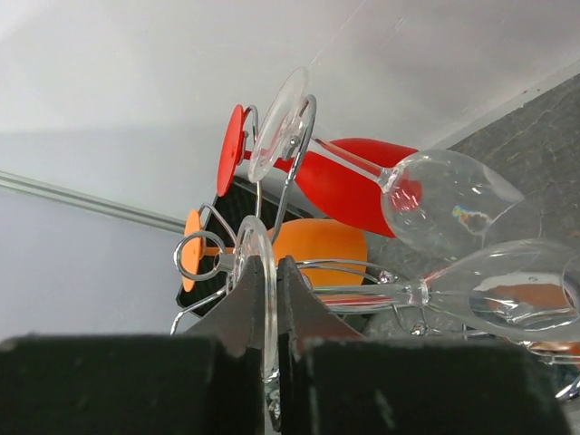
range offset the spot at pixel (390, 331) behind the spot at pixel (273, 23): 12.7 cm.
point-to-point distance the spot at pixel (563, 93)–the spot at pixel (509, 144): 7.5 cm.
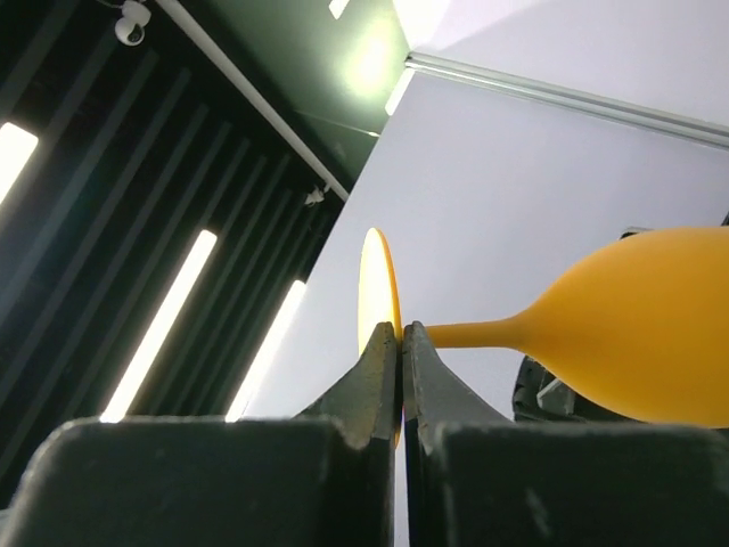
range offset the spot at pixel (717, 96) behind the spot at pixel (645, 284): 62.5 cm.
point-to-point distance the spot at pixel (717, 96)–the spot at pixel (183, 221): 199.9 cm.
